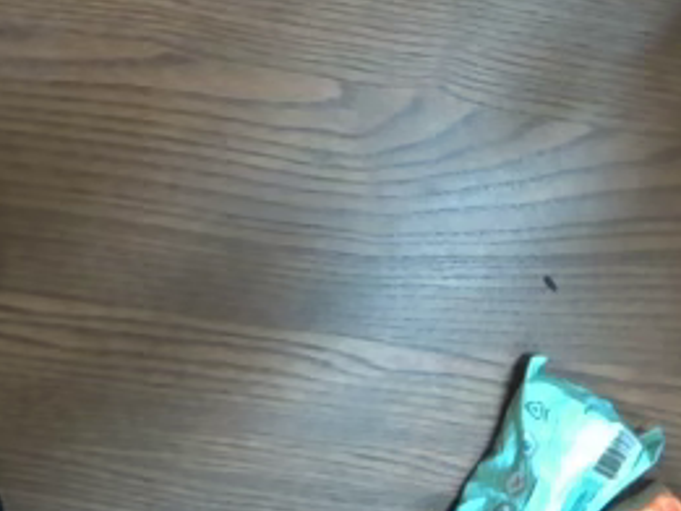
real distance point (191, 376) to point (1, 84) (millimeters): 162
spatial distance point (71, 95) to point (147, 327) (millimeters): 114
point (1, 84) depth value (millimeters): 401
